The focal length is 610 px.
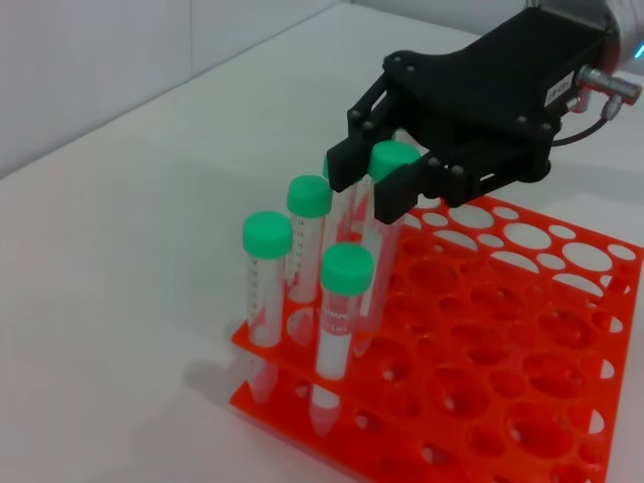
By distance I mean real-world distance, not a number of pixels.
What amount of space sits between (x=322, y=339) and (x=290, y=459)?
77mm

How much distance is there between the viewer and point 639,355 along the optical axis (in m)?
0.388

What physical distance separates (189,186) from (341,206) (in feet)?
0.662

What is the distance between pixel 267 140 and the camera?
1.826ft

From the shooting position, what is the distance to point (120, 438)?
30.3 cm

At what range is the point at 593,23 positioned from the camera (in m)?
0.288

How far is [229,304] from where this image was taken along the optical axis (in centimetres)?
38.5

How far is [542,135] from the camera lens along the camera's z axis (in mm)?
249

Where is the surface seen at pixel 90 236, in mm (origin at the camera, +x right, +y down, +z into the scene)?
(-154, -5, 421)

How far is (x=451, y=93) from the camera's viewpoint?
0.880ft

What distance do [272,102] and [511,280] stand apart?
1.152 feet

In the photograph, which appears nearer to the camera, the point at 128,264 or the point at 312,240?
the point at 312,240

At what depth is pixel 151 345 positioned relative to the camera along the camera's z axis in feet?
1.154

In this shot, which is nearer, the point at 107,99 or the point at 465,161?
the point at 465,161

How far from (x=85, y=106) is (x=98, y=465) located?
333mm

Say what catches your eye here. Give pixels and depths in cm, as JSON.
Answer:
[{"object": "rack", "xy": [523, 404], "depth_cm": 28.1}]

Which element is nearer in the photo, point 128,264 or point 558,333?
point 558,333

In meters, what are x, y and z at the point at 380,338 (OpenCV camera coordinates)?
(0.033, 0.048, 0.310)
